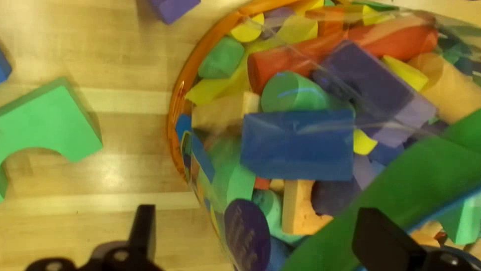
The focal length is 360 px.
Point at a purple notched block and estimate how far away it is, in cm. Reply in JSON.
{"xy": [396, 110], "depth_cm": 23.6}
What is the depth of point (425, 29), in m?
0.299
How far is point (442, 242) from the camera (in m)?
0.371
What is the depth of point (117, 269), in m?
0.105
